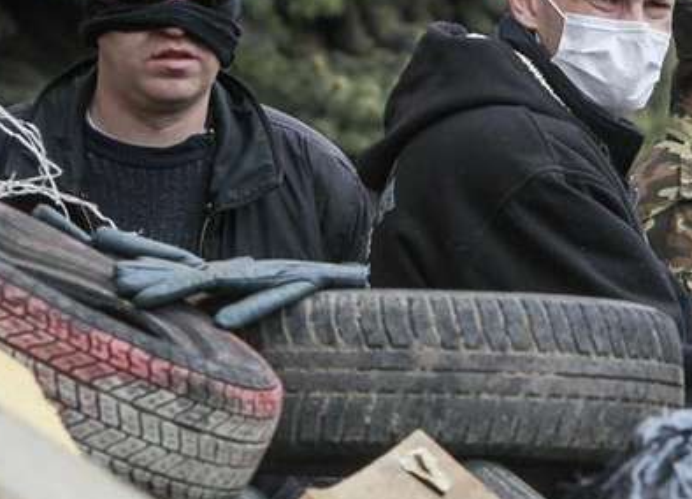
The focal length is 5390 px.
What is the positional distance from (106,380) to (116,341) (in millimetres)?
84

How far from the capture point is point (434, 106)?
32.1 feet

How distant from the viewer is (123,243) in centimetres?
854

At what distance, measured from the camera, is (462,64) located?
32.6 ft

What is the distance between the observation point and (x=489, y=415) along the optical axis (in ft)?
27.4

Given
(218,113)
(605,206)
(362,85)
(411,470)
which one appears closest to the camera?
(411,470)

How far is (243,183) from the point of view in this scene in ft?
35.7

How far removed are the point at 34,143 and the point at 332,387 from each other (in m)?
2.54

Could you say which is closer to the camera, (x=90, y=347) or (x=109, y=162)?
(x=90, y=347)

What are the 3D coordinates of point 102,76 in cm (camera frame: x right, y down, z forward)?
(-50, -35, 1101)

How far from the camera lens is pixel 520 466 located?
8.60m

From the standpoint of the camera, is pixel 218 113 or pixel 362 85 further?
pixel 362 85

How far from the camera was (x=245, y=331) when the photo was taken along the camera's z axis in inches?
327

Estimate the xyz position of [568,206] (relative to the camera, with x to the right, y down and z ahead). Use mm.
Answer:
(386, -75, 9372)

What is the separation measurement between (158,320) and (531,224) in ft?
5.13

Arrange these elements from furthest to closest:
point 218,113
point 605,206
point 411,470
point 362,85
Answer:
1. point 362,85
2. point 218,113
3. point 605,206
4. point 411,470

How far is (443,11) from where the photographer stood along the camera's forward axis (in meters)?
26.6

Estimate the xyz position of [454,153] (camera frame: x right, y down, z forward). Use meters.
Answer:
(0.19, -0.17, 9.66)

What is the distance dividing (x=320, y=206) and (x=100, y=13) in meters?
0.67

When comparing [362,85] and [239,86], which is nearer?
[239,86]

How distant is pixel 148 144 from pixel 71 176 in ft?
0.61

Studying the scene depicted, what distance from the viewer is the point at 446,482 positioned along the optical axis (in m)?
7.62

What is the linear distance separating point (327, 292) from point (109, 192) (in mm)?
2406
